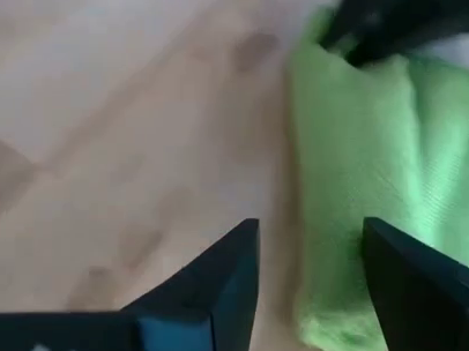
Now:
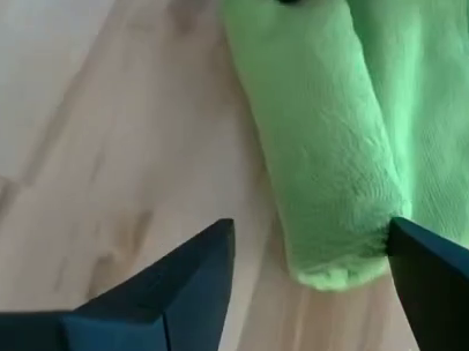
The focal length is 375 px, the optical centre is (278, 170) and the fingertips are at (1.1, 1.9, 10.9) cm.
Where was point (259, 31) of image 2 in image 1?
[325, 82]
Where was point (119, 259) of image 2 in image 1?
[117, 277]
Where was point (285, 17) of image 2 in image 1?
[352, 77]
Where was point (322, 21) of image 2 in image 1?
[386, 91]
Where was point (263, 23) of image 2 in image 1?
[331, 76]
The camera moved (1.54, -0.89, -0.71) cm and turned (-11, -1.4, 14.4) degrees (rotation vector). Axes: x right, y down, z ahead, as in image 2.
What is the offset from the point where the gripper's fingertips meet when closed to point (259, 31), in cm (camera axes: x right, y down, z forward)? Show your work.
Same point in image 1: (325, 82)
Lens distortion: small
With the camera's turn undone = (325, 82) rotated by (11, 1.4, -14.4) degrees = (303, -9)
Parallax in x = 303 − 259 = 44 px
Pixels from centre = 303 − 278 = 25 px
Depth = (focal length × move right − pixels from centre × move ahead) / parallax = (375 × 1.54 − 25 × (-0.71)) / 44 = (577.5 − (-17.75)) / 44 = 595.25 / 44 = 13.5 cm
Right of the camera = (x − centre x) × depth / focal length = (259 − 278) × 13.5 / 375 = -0.7 cm
Down from the camera = (y − centre y) × depth / focal length = (31 − 170) × 13.5 / 375 = -5.0 cm
From the fingertips = (right, down, depth) − fingertips = (-0.7, -5.0, 13.5) − (1.1, 1.9, 10.9) = (-1.8, -6.9, 2.6) cm
Between the fingers? no
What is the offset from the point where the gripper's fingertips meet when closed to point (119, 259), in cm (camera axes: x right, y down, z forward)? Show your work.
Same point in image 1: (117, 277)
Lens distortion: small
With the camera's turn undone = (117, 277) rotated by (11, 1.4, -14.4) degrees = (156, 236)
Parallax in x = 156 − 119 = 37 px
Pixels from centre = 156 − 278 = -122 px
Depth = (focal length × move right − pixels from centre × move ahead) / parallax = (375 × 1.54 − (-122) × (-0.71)) / 37 = (577.5 − 86.62) / 37 = 490.88 / 37 = 13.3 cm
Right of the camera = (x − centre x) × depth / focal length = (119 − 278) × 13.3 / 375 = -5.6 cm
Down from the camera = (y − centre y) × depth / focal length = (259 − 170) × 13.3 / 375 = 3.2 cm
From the fingertips = (right, down, depth) − fingertips = (-5.6, 3.2, 13.3) − (1.1, 1.9, 10.9) = (-6.7, 1.3, 2.4) cm
Between the fingers? no
